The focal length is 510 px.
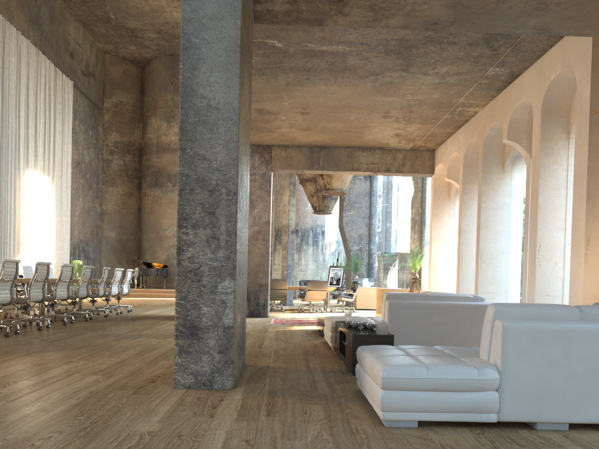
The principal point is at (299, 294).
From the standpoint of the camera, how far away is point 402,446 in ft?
8.46

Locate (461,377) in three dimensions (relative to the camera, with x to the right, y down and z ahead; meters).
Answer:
(0.92, 0.47, 2.90)

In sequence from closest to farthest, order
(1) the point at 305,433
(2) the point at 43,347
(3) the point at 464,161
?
(1) the point at 305,433 < (2) the point at 43,347 < (3) the point at 464,161

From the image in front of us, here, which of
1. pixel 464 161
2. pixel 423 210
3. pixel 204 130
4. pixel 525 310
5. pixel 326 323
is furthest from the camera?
pixel 423 210

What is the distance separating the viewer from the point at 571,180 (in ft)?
22.1

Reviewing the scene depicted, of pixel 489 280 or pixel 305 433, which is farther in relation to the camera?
pixel 489 280

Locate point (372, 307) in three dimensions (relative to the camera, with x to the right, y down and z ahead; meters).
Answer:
(2.27, 0.43, 16.05)

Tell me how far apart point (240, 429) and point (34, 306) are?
9.91 meters

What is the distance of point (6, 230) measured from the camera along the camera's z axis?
1614 cm

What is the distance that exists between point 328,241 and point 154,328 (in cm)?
1768

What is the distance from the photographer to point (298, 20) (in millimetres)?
4807

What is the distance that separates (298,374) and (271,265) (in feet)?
46.1

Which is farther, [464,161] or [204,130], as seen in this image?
[464,161]

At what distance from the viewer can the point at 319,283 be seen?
13.7 meters

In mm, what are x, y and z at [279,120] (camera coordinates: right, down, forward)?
(-380, -3266, 9684)

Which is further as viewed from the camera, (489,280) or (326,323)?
(489,280)

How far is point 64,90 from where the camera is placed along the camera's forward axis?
20.1 m

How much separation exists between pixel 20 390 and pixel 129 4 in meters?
21.1

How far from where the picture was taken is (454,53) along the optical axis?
670 centimetres

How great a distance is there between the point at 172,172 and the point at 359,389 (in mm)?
22736

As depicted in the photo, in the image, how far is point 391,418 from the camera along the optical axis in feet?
9.58

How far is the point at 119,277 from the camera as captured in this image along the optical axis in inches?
449

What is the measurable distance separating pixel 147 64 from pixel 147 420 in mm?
26558
